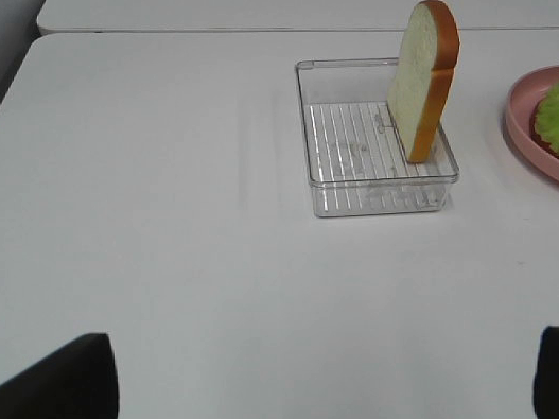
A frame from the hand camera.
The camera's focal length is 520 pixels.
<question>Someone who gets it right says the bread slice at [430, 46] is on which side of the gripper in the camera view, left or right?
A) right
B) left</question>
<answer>A</answer>
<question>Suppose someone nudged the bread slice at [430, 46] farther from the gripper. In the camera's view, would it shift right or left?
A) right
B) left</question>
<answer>A</answer>
